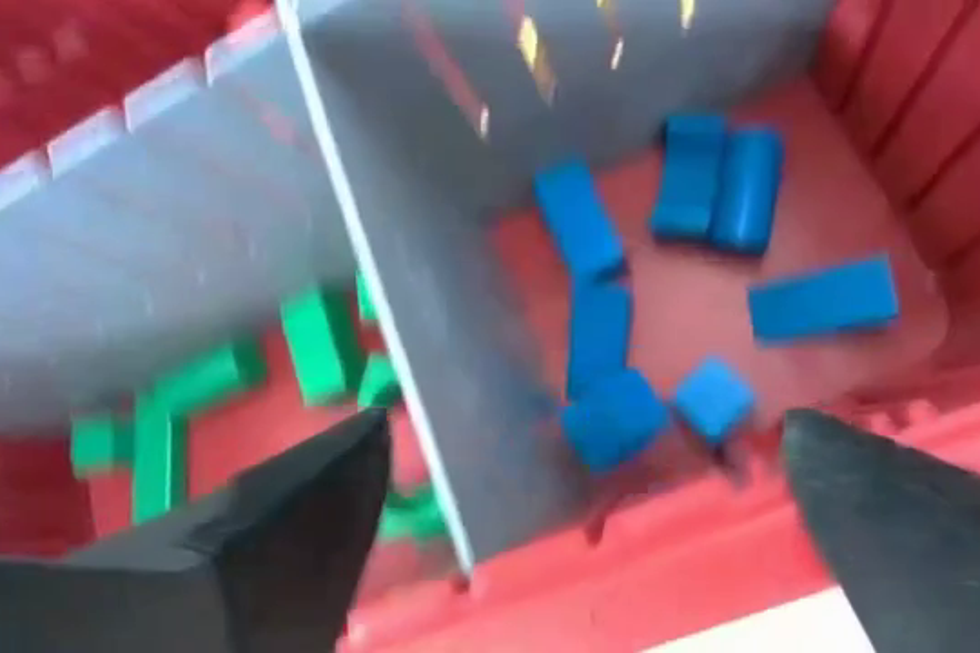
- How far past the fingertips, in the pointing direction, is the green block seen at [224, 372]? (in centimetres)
- 23.3cm.
- How much space is there between your fingertips and the blue block seen at [835, 300]? (in centimetres)
- 22.2cm.
- The green block seen at [224, 372], left or right of the fingertips, and how much? (in centimetres)
- Left 20.4cm.
